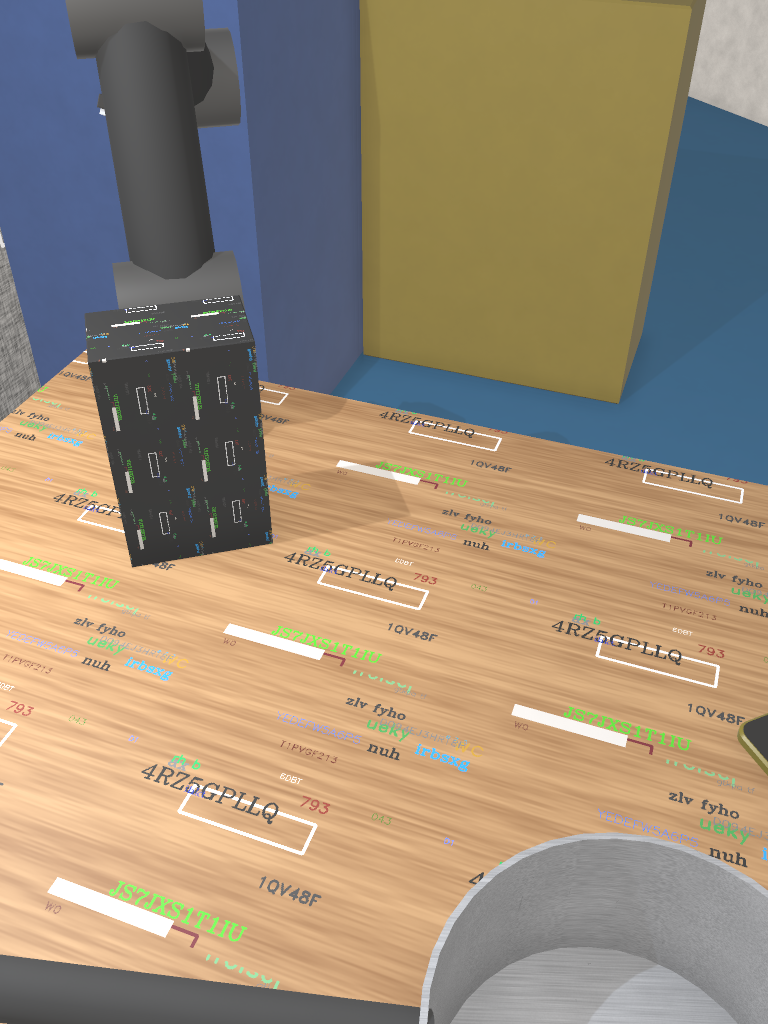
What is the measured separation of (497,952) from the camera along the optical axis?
18.08 inches

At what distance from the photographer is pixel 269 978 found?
1.555ft

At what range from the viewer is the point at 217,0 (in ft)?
4.378

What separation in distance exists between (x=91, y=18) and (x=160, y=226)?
0.143 meters

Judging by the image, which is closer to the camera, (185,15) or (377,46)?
(185,15)

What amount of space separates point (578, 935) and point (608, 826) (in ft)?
0.253

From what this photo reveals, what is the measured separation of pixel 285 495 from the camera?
0.763m

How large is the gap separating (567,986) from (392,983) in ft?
0.274

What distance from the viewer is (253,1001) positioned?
36.2 cm

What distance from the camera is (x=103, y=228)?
64.27 inches

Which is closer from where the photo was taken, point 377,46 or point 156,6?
point 156,6

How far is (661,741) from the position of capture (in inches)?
22.97

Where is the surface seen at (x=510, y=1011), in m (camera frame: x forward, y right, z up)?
(0.459, 0.059, -0.234)

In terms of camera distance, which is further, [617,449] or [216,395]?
[617,449]

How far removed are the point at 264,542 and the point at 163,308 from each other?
0.594 feet

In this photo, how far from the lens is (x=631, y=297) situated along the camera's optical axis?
1848mm

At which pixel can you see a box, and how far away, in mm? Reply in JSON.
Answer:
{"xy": [182, 426], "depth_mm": 636}

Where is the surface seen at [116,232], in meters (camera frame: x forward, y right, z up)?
(1.628, -0.444, 0.464)
